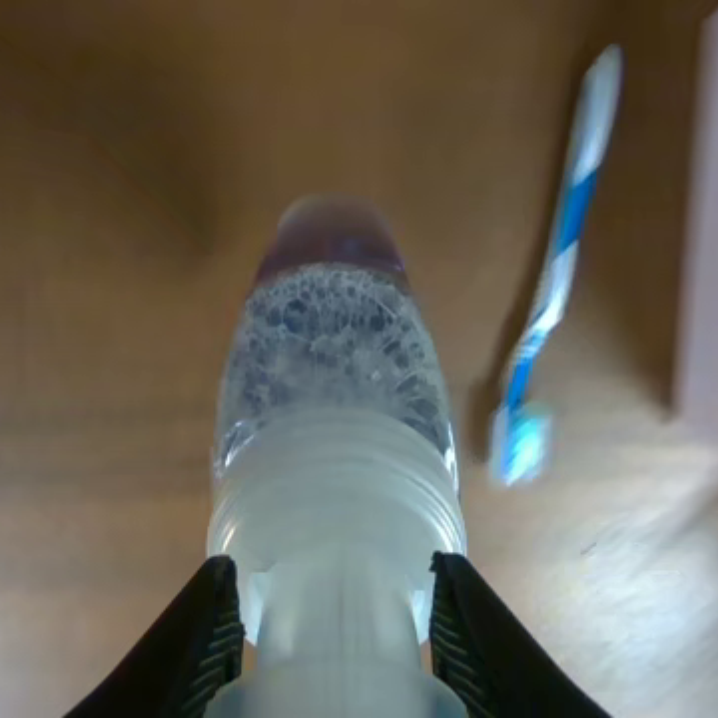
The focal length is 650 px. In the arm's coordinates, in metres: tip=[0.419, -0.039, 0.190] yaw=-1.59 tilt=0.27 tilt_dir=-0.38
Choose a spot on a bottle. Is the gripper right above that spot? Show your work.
Bottle: at (334, 451)
Going straight down, the gripper lands at: (337, 590)
Offset right in the image: about 0.000 m
Offset up in the image: about 0.019 m
Image right, in the arm's axes = (cos(yaw), sin(yaw)) = (cos(-1.59), sin(-1.59)) = (-0.019, -1.000)
Image up, in the arm's axes = (-sin(yaw), cos(yaw)) = (1.000, -0.019)
Move = offset right * image right + offset up * image up = 0.000 * (-0.019, -1.000) + 0.019 * (1.000, -0.019) = (0.019, 0.000) m
New position = tip + move = (0.419, -0.039) + (0.019, 0.000) = (0.438, -0.039) m
Length of the move = sqrt(0.019^2 + 0.000^2) = 0.019 m
Lined up (within 0.02 m)? 0.019 < 0.02, so yes
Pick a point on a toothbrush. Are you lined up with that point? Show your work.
Toothbrush: at (525, 419)
Going straight down, the gripper lands at: (337, 590)
Offset right in the image: about 0.104 m
Offset up in the image: about -0.031 m (measured in the arm's xy plane; from this camera angle, the point appears above the landing spot)
Image right, in the arm's axes = (cos(yaw), sin(yaw)) = (cos(-1.59), sin(-1.59)) = (-0.019, -1.000)
Image up, in the arm's axes = (-sin(yaw), cos(yaw)) = (1.000, -0.019)
Move = offset right * image right + offset up * image up = 0.104 * (-0.019, -1.000) + (-0.031) * (1.000, -0.019) = (-0.033, -0.103) m
New position = tip + move = (0.419, -0.039) + (-0.033, -0.103) = (0.386, -0.142) m
Length of the move = sqrt((-0.033)^2 + (-0.103)^2) = 0.108 m
Lined up (within 0.02 m)? 0.108 >= 0.02, so no
